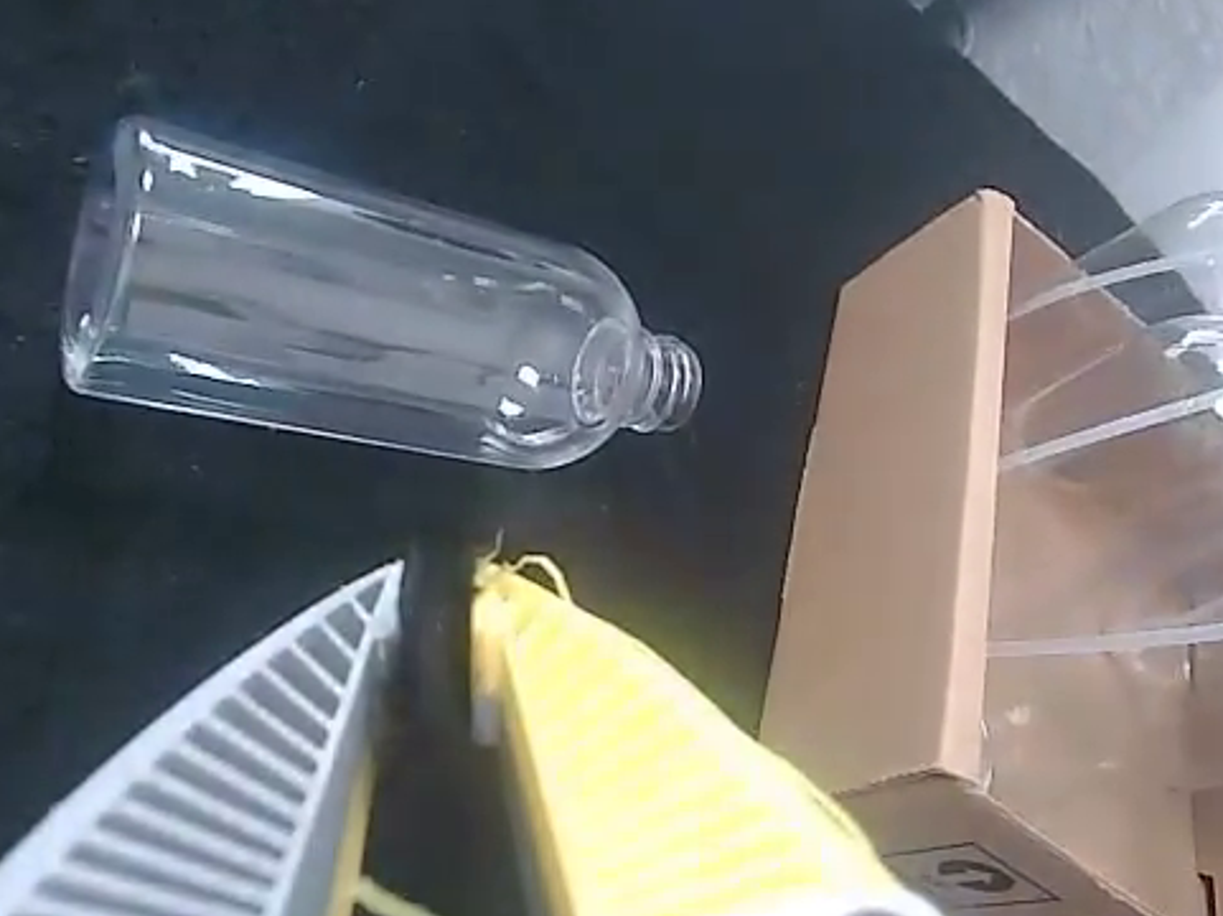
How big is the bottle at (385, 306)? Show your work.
True span ≈ 11.4 cm
Endpoints: (76, 250), (698, 364)
Apparent span = sqrt((698 - 76)^2 + (364 - 250)^2) = 632 px
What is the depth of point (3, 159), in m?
0.201
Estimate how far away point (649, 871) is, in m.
0.089
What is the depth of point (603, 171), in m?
0.285
